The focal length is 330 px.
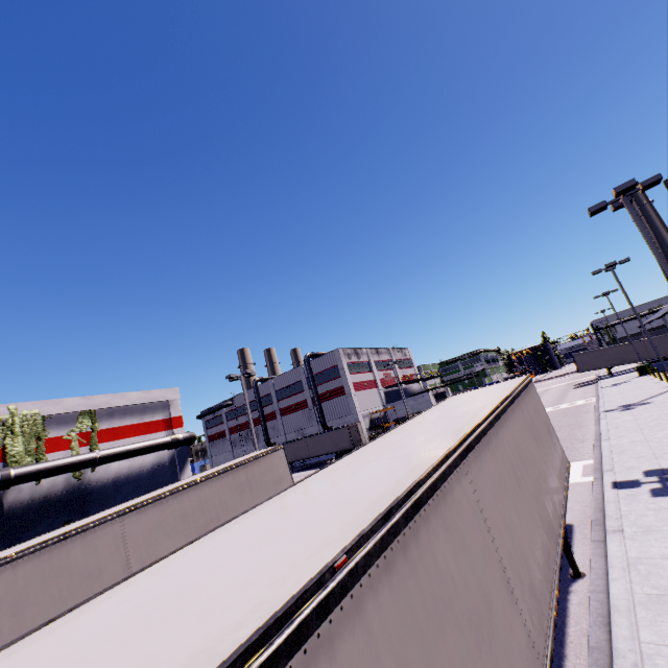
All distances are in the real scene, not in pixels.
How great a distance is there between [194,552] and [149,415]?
2689 cm

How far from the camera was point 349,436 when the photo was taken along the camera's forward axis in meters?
39.9

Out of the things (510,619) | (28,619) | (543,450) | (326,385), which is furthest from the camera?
(326,385)

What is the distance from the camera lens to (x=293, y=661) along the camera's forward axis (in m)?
1.85

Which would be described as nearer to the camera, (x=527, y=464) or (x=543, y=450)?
(x=527, y=464)

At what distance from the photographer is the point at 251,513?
462 centimetres

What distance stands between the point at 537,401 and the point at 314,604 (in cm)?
994

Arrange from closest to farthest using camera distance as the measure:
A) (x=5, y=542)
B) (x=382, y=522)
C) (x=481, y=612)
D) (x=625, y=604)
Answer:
(x=382, y=522) → (x=481, y=612) → (x=625, y=604) → (x=5, y=542)

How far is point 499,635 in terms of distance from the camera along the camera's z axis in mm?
3533

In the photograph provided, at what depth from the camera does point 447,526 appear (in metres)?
3.56

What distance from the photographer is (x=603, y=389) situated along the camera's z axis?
33875mm

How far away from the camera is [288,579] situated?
7.57 ft

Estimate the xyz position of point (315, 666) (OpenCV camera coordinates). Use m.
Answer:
(-0.11, 1.92, 1.93)

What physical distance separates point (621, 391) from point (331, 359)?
3434cm

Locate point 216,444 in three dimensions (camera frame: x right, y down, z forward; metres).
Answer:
(-24.74, 23.20, 70.38)

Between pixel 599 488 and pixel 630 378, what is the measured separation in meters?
35.0

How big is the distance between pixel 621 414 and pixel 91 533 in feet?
88.3

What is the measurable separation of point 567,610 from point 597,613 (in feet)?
1.77

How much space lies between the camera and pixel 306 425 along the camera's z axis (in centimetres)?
5494

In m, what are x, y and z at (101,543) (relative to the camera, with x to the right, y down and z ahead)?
(-7.38, 6.65, 10.62)

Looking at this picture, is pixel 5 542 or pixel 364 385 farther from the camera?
pixel 364 385

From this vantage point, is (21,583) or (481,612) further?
(21,583)

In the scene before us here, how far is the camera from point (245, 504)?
1466 cm
